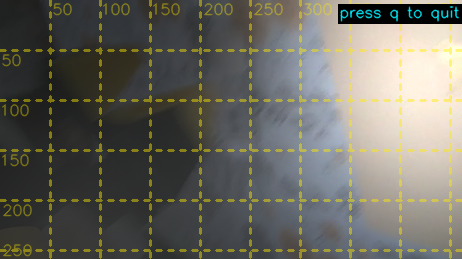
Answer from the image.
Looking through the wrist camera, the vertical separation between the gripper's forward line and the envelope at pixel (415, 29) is 0.002 metres up.
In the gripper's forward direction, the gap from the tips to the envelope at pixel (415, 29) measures 0.129 metres.
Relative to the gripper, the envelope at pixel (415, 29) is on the right.
